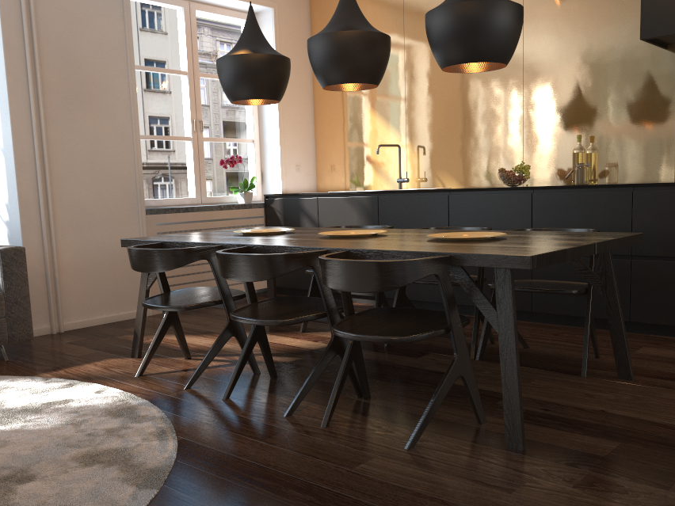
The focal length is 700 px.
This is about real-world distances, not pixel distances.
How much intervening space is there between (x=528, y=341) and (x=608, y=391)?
40.1 inches

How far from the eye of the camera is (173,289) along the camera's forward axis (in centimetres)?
551

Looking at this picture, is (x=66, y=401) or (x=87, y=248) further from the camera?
(x=87, y=248)

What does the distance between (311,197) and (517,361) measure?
3605 mm

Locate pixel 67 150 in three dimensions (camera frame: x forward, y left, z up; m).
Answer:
(4.85, 1.85, 0.70)

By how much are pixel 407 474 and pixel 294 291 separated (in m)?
3.94

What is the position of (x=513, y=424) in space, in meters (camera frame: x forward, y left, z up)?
(2.41, -0.61, -0.60)

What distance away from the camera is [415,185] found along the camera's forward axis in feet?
19.5

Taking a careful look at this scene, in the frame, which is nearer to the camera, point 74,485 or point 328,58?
point 74,485

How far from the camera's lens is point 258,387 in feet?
10.8

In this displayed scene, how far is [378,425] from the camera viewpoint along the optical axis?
106 inches

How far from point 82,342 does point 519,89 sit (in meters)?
3.56

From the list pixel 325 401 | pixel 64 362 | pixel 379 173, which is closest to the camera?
pixel 325 401

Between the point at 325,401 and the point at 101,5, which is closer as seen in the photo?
the point at 325,401

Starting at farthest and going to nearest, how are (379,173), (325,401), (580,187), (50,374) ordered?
1. (379,173)
2. (580,187)
3. (50,374)
4. (325,401)

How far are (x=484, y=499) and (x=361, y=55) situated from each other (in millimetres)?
2107

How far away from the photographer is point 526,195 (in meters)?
4.53

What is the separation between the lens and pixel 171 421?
284 centimetres

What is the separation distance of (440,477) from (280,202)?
4098mm

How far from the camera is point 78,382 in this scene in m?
3.46

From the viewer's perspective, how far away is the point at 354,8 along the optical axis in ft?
11.2

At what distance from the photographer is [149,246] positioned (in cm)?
362

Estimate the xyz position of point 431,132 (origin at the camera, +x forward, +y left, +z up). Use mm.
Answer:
(5801, -771, 986)
